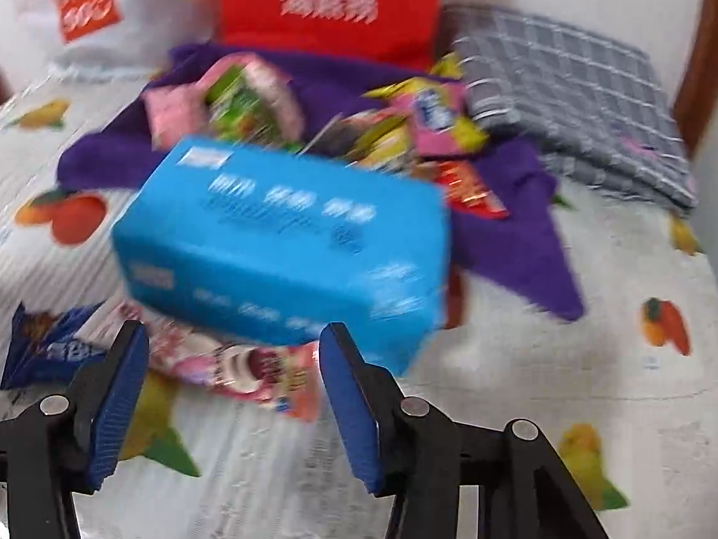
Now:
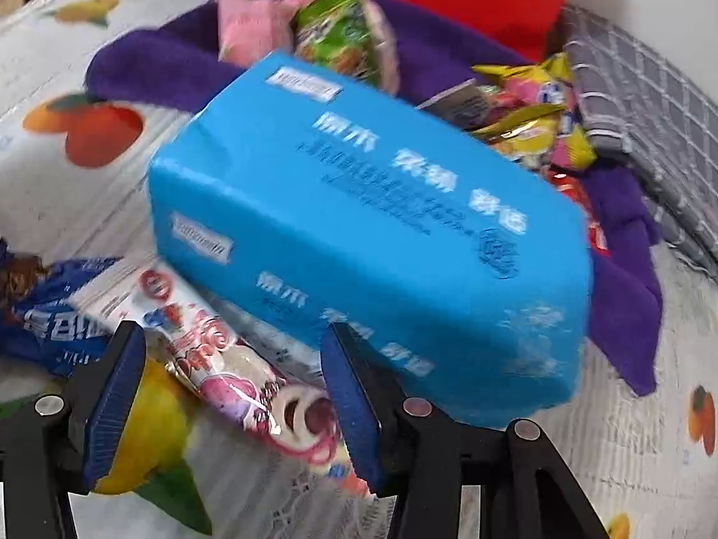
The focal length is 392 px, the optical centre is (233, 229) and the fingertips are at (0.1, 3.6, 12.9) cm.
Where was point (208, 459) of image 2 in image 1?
[188, 422]
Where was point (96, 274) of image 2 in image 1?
[91, 314]
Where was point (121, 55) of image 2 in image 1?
[79, 155]
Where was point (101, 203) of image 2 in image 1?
[87, 268]
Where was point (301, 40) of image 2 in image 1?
[212, 115]
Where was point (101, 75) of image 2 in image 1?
[68, 172]
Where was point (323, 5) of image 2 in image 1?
[224, 82]
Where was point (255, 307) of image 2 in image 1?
[197, 311]
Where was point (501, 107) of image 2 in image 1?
[372, 127]
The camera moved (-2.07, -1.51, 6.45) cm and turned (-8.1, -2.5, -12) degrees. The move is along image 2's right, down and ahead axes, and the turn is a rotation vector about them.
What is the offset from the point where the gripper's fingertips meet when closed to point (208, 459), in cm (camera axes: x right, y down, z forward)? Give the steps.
Match in image 1: (188, 422)
Lens distortion: significant, but it mostly cancels in the depth
Without the rotation = (188, 422) rotated by (8.1, 2.5, 12) degrees = (176, 346)
Shift in y = 346 − 459 = -113 px
Pixels from centre = 346 − 229 = 117 px
Depth = (focal length × move down − pixels from centre × move ahead) ÷ shift = (392 × (-1.51) − 117 × 6.45) ÷ (-113) = (-591.92 − 754.65) ÷ (-113) = -1346.57 ÷ (-113) = 11.9 cm
Right of the camera ≈ -0.9 cm
Down from the camera ≈ 8.0 cm
Offset = (right, down, depth) − fingertips = (-0.9, 8.0, 11.9) − (0.1, 3.6, 12.9) = (-1.0, 4.4, -1.0) cm
Would the fingertips close on that exact spot? no
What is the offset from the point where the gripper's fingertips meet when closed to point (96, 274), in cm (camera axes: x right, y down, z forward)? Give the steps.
Match in image 1: (91, 314)
Lens distortion: small
Without the rotation = (91, 314) rotated by (8.1, 2.5, 12) degrees = (104, 228)
Shift in y = 228 − 274 = -46 px
Pixels from centre = 228 − 229 = -1 px
Depth = (focal length × move down − pixels from centre × move ahead) ÷ shift = (392 × (-1.51) − (-1) × 6.45) ÷ (-46) = (-591.92 − (-6.45)) ÷ (-46) = -585.47 ÷ (-46) = 12.7 cm
Right of the camera ≈ -4.7 cm
Down from the camera ≈ 1.6 cm
Offset = (right, down, depth) − fingertips = (-4.7, 1.6, 12.7) − (0.1, 3.6, 12.9) = (-4.8, -2.0, -0.2) cm
Would the fingertips close on that exact spot? no
